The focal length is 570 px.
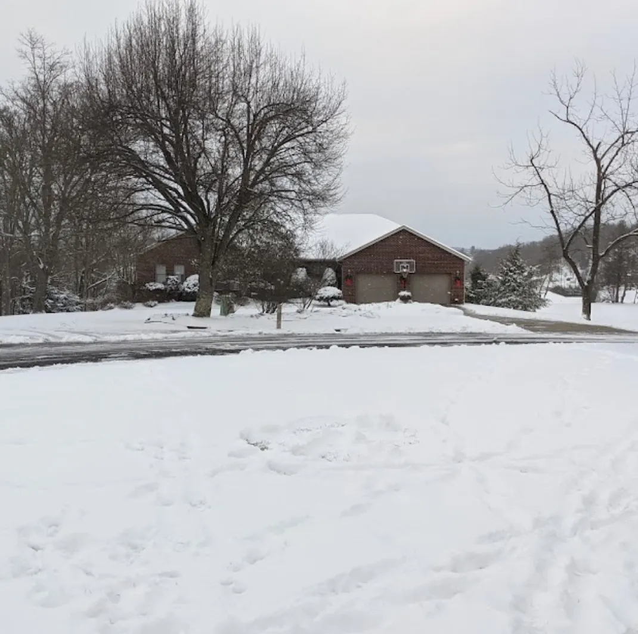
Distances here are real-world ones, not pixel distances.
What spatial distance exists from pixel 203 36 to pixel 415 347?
13850mm

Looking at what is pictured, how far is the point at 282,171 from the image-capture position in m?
20.4

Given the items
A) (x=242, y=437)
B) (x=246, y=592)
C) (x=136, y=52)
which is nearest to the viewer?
(x=246, y=592)

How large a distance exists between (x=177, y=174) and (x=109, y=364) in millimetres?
11053

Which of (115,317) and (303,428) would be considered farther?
(115,317)

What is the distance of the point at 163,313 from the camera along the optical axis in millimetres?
24609

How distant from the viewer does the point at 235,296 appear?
84.8 feet

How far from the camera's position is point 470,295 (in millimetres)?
40438

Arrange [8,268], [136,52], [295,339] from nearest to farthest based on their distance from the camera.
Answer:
[295,339] → [136,52] → [8,268]

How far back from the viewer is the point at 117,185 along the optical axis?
64.4ft

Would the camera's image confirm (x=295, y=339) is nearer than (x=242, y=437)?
No

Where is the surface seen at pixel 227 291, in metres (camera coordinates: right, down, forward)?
(-4.28, -1.18, 26.59)

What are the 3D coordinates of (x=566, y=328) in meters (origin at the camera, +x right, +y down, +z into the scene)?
(8.97, 0.40, 20.66)

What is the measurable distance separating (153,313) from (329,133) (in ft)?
35.1

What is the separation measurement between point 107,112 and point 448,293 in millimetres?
23820

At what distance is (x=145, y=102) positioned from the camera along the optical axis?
19172 mm

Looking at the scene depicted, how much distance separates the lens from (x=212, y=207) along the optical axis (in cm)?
2134

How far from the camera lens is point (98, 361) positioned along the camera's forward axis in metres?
11.1

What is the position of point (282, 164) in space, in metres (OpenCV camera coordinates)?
(-1.29, -5.45, 20.38)

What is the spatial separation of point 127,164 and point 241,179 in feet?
12.6

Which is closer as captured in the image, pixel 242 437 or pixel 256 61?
pixel 242 437

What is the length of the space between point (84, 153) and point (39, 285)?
12.2m

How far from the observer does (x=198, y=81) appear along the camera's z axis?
19391mm
